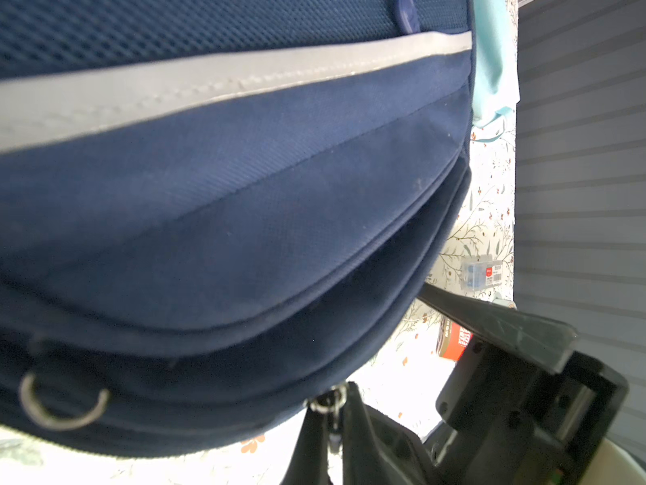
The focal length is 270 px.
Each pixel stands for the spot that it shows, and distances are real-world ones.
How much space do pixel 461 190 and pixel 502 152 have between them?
46.8cm

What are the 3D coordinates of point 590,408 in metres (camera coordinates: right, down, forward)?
(0.114, 0.066, 0.112)

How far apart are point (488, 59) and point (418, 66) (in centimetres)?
29.0

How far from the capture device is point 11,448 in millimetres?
123

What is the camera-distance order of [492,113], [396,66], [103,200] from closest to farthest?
1. [103,200]
2. [396,66]
3. [492,113]

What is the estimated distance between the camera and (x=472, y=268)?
1.324ft

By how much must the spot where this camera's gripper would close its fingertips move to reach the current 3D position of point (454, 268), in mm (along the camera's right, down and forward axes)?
(187, -15, 290)

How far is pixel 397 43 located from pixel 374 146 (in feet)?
0.119

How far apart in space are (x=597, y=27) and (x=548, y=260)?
1.386ft

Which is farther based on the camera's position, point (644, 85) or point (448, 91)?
point (644, 85)

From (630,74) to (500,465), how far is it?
2.259 feet

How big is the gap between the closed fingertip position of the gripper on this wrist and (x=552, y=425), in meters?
0.104

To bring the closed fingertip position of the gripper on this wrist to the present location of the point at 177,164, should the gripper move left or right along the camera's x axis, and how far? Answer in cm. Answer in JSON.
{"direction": "left", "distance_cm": 2.9}

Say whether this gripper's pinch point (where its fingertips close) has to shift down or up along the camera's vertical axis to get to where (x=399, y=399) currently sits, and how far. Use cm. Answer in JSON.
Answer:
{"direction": "down", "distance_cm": 11.7}

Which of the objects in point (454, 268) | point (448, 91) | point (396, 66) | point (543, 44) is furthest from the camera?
point (543, 44)

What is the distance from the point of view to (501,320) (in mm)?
116

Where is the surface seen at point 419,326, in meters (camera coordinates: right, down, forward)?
(0.120, 0.097, 0.331)

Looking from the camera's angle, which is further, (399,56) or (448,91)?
(448,91)

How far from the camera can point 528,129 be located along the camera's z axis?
0.581 meters

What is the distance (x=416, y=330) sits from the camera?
0.326 m

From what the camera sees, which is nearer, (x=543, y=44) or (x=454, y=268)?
(x=454, y=268)

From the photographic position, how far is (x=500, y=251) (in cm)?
50.4

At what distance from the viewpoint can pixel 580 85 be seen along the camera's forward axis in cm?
51.1

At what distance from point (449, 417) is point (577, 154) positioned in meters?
0.623

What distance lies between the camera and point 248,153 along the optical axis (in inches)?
2.30

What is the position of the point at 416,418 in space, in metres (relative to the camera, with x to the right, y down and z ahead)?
(0.116, 0.204, 0.331)

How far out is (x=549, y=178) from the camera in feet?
1.824
